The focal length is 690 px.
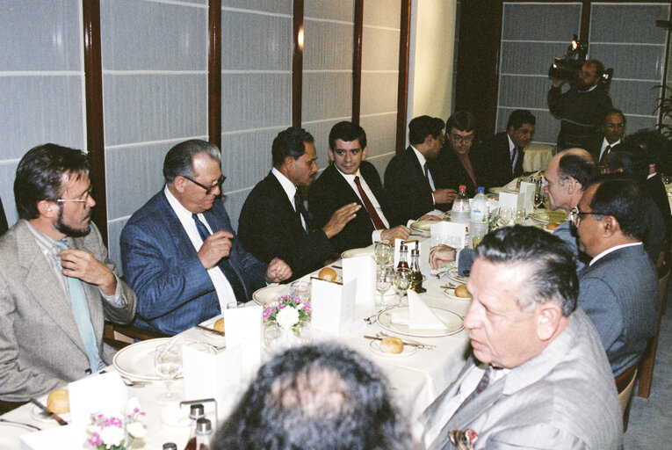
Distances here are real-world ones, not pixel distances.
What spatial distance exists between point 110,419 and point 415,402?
0.98m

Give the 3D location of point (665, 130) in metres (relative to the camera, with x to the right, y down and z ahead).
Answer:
(4.15, -1.19, 8.63)

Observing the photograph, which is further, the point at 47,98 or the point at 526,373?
the point at 47,98

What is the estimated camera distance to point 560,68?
8.54 meters

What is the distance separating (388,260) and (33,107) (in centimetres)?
186

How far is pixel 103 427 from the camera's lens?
4.81ft

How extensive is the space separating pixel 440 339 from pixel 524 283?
99 cm

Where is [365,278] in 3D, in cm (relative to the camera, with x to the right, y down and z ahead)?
(12, 22, 283)

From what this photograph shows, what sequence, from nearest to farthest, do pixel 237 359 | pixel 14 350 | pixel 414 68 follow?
pixel 237 359, pixel 14 350, pixel 414 68

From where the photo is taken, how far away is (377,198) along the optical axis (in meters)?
4.72

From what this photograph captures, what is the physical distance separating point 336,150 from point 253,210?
89 centimetres

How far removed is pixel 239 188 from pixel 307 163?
1.38 m

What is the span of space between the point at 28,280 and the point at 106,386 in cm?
88

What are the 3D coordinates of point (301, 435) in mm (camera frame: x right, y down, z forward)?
(-42, 255, 831)

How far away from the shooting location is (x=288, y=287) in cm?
293

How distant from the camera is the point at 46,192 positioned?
95.7 inches

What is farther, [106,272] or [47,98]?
[47,98]

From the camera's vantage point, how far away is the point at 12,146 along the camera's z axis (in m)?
3.22

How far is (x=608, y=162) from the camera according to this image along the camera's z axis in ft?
13.1

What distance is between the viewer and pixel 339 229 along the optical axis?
3.79 metres

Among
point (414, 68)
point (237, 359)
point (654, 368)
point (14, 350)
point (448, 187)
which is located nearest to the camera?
point (237, 359)

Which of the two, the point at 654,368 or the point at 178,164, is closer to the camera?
the point at 178,164

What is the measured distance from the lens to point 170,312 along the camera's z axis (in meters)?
2.96
